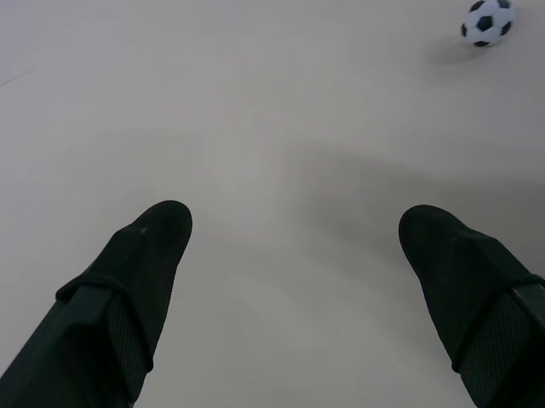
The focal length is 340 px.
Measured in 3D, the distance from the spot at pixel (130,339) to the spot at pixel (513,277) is 7.5 cm.
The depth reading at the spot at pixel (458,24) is 19.7 cm.
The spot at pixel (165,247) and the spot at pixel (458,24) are 21.3 cm apart.
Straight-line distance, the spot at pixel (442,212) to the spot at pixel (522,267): 2.8 cm.
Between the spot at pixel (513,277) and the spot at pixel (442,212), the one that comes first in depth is the spot at pixel (513,277).
